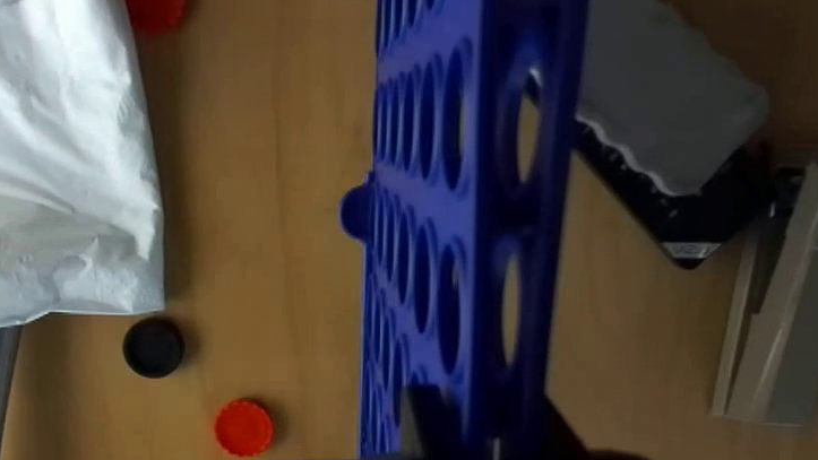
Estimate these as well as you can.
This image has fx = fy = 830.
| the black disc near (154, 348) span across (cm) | 3.3 |
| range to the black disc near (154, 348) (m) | 0.419 |
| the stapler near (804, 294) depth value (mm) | 366 |
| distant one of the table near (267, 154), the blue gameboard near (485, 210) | table |
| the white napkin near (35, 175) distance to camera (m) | 0.402 |
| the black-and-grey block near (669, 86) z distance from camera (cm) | 35.2 |
